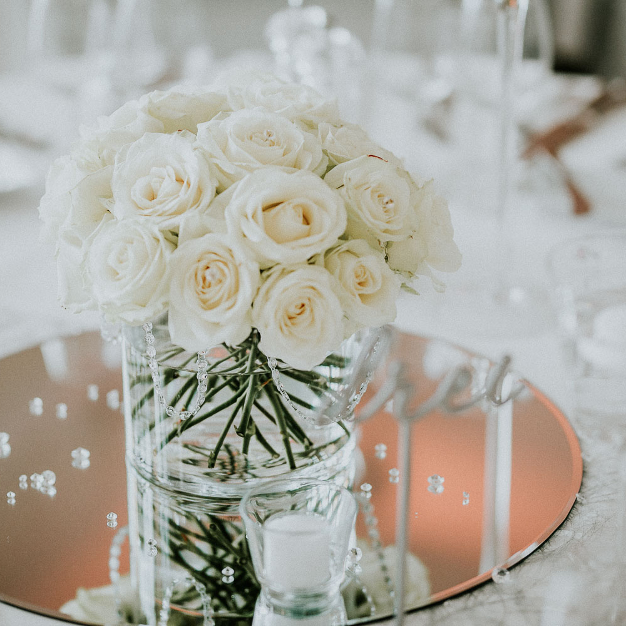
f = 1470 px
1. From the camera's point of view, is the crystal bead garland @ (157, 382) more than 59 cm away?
Yes
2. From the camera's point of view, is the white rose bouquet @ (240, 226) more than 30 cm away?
Yes
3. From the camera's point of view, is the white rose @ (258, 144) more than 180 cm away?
No
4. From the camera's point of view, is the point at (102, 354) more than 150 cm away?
No
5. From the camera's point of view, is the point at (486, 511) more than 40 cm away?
Yes
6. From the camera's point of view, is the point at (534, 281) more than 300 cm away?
No
